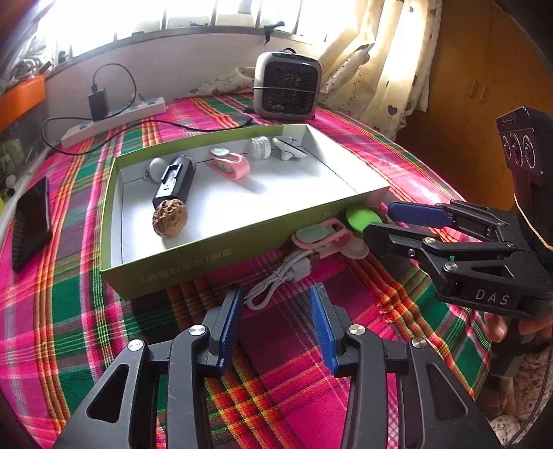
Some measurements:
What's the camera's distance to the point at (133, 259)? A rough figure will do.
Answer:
13 cm
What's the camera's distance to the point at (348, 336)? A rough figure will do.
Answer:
7 cm
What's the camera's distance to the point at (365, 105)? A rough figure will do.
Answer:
66 cm
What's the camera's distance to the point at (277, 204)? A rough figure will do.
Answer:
19 cm
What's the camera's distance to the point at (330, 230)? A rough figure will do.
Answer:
15 cm
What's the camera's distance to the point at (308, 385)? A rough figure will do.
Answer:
10 cm
